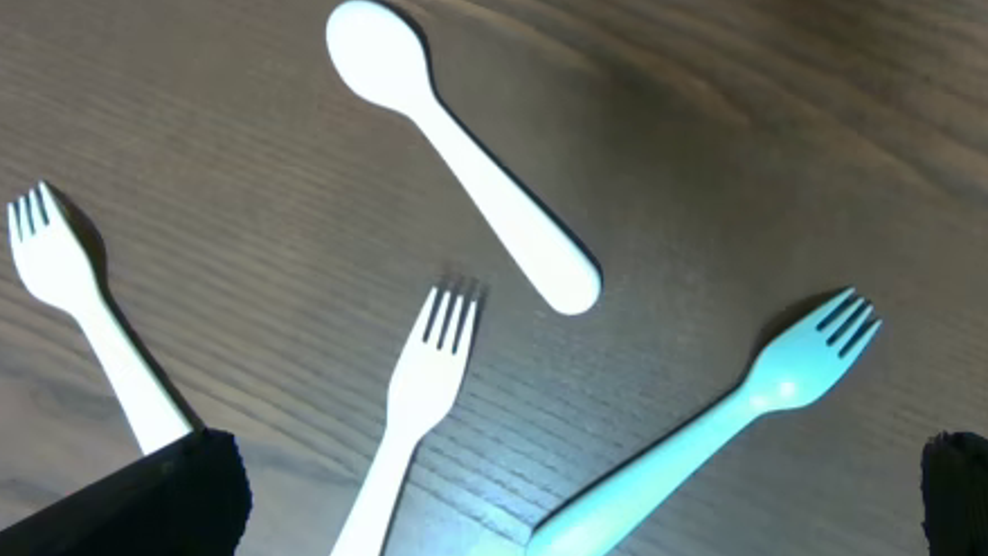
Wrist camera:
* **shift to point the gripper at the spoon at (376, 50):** 8.0cm to the left; 0.1cm up
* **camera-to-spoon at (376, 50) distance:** 29.6cm
